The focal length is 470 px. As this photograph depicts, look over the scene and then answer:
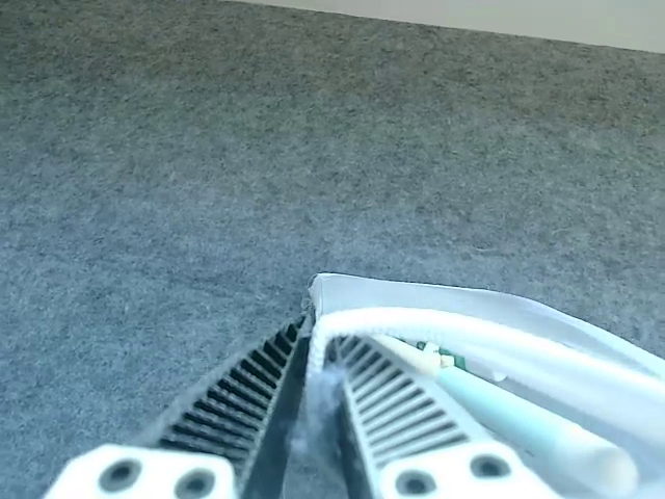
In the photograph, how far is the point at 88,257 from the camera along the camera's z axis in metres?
0.314

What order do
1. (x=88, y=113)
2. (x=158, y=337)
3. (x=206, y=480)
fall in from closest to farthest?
(x=206, y=480)
(x=158, y=337)
(x=88, y=113)

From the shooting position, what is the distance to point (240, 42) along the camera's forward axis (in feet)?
1.361

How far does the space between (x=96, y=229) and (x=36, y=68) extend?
7.58 inches

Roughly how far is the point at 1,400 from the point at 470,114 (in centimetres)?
36.4

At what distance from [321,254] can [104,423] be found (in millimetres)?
158

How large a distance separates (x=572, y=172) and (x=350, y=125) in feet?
0.531

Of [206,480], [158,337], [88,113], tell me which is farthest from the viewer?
[88,113]

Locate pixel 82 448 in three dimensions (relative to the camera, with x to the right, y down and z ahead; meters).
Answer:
(-0.135, 0.107, 0.255)

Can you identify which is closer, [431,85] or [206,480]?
[206,480]

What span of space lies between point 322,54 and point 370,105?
0.073 m

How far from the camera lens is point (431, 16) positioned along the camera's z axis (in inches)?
16.50

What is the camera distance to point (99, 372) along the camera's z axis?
0.904 ft

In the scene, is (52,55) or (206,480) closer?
(206,480)

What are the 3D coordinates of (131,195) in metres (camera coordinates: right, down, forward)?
(-0.143, -0.039, 0.336)

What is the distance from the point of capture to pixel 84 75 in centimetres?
40.2

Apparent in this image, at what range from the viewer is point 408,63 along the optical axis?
394 mm

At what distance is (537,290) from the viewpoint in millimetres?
288

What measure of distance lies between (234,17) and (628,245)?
375 mm

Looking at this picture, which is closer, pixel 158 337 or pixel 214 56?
pixel 158 337

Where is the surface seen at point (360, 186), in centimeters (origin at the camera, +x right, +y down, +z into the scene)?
(2.0, -4.5, 33.2)

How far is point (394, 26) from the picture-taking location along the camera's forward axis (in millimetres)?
424

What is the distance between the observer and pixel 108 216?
329 millimetres
